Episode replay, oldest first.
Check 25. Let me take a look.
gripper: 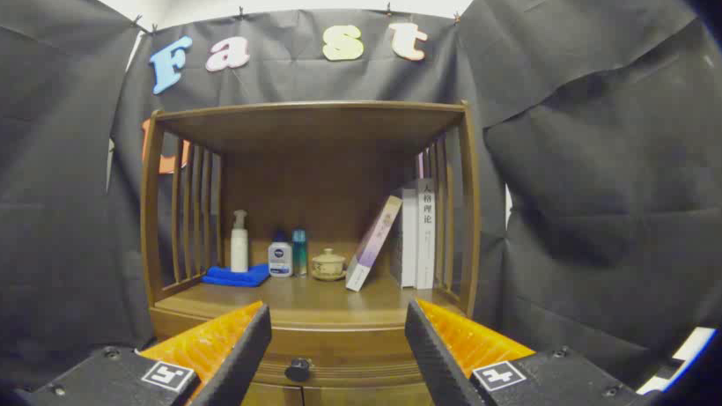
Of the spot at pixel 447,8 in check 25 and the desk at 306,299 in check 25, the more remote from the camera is the spot at pixel 447,8 in check 25.
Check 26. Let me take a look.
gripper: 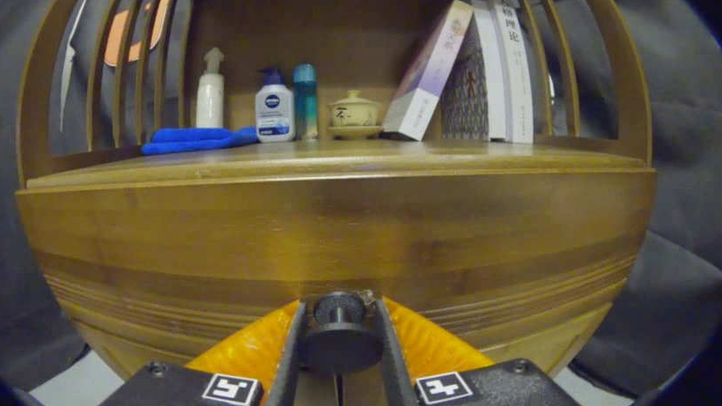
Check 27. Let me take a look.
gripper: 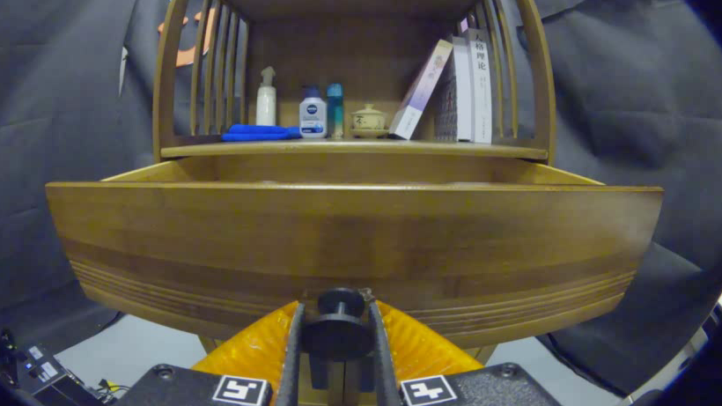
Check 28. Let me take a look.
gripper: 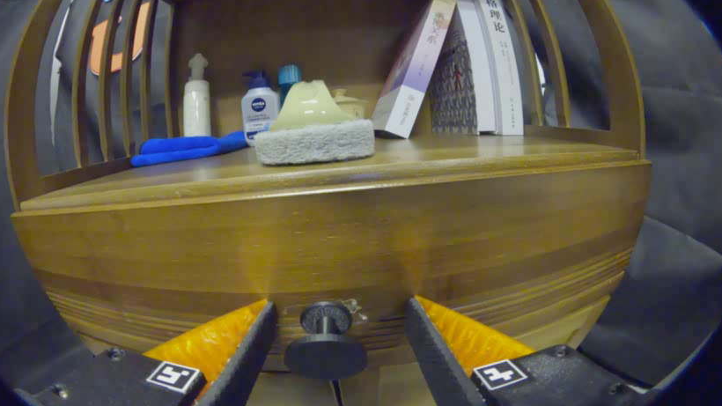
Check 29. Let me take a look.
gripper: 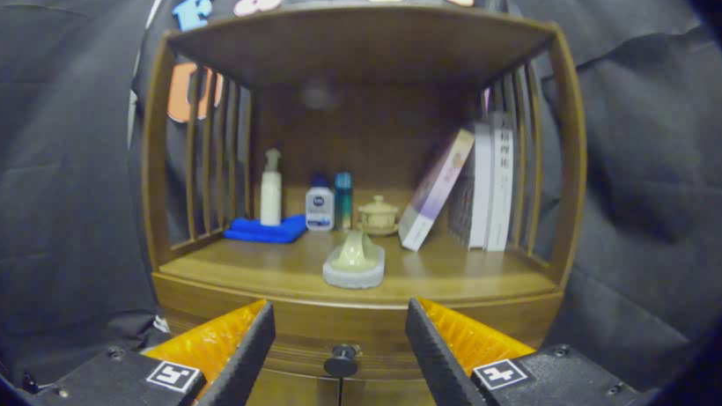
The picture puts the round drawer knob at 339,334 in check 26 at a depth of 9.9 cm.
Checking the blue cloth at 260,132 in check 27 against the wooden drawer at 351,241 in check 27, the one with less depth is the wooden drawer.
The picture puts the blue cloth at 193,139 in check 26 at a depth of 30.5 cm.
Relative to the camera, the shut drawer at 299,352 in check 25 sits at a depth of 37.6 cm.
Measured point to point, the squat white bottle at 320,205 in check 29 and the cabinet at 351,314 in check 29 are 33.8 cm apart.
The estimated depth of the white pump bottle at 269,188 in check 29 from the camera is 58.4 cm.
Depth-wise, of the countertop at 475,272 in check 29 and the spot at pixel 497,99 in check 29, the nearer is the countertop at 475,272 in check 29.
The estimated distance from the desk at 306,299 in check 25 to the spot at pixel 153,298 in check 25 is 29.7 cm.
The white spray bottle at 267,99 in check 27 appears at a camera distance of 57.3 cm.
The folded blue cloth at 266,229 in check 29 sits 50.6 cm from the camera.
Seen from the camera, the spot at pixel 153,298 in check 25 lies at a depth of 37.1 cm.
